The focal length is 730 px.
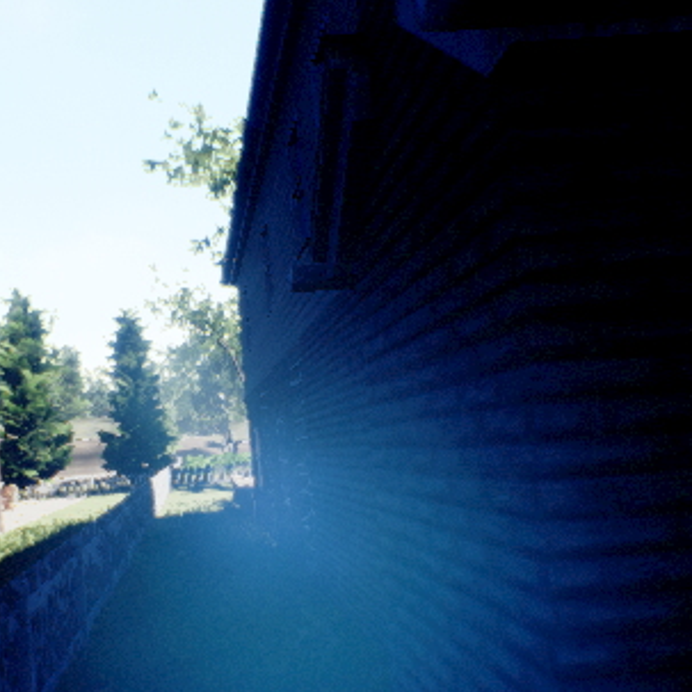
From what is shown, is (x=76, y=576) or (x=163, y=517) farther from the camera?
(x=163, y=517)

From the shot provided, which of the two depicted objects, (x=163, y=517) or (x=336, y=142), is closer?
(x=336, y=142)

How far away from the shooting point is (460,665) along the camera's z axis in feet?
9.68

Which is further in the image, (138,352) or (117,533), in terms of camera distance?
(138,352)

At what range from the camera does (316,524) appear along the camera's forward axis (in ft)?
32.6

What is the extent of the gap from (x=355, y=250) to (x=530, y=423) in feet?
7.29

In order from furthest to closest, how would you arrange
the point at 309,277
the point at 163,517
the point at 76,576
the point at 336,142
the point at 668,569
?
the point at 163,517, the point at 76,576, the point at 309,277, the point at 336,142, the point at 668,569

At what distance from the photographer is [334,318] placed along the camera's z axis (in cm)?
796

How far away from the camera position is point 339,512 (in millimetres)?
8322

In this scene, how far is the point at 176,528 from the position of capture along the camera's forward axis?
1896 cm

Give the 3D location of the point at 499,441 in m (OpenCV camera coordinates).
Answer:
(0.48, 0.33, 2.52)

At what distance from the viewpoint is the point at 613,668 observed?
2210 mm

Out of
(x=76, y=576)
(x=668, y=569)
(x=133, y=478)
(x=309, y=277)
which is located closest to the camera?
(x=668, y=569)

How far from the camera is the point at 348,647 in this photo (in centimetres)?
684

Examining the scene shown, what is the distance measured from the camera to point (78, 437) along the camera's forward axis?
64.5 metres

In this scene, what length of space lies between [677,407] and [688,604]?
0.58 m

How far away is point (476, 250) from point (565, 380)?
58cm

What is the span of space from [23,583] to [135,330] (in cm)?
4414

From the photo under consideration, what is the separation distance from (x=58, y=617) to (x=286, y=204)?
6.61m

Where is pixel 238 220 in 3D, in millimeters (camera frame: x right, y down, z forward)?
(-2284, -2534, 15308)

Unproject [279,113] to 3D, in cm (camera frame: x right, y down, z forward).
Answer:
(-102, -325, 1086)

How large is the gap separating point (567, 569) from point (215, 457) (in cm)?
6889

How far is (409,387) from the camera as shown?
3435 millimetres
